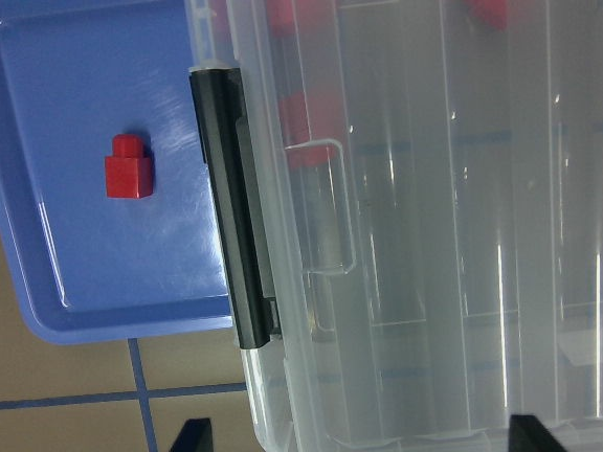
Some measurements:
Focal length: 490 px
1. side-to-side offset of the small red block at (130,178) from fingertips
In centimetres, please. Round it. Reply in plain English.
The side-to-side move that centers the gripper on the small red block at (130,178) is 19 centimetres to the left.
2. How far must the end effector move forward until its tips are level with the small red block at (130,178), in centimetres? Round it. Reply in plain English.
The fingertips would draw even with the small red block at (130,178) after a forward move of 30 centimetres.
